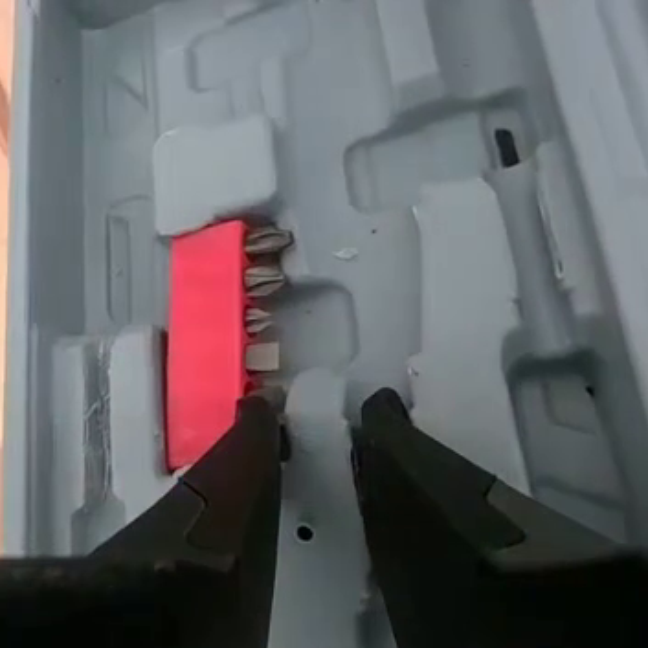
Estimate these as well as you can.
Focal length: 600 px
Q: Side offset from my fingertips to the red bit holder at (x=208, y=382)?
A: Left: 2.2 centimeters.
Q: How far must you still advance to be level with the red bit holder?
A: 1.0 centimeters.
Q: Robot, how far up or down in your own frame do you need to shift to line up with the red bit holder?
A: Up: 0.6 centimeters.
